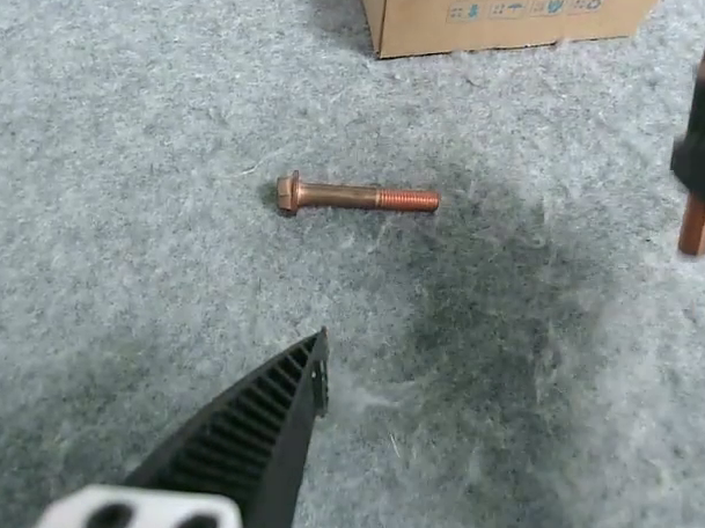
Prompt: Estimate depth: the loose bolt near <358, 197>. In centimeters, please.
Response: ~24.1 centimeters

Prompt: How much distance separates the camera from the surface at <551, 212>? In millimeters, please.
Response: ~248 millimeters

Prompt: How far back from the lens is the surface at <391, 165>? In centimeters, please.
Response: ~25.8 centimeters

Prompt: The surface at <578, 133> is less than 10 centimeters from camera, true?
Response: no

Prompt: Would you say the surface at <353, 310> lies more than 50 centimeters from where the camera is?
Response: no

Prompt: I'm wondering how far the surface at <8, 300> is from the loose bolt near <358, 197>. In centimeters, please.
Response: ~15.6 centimeters

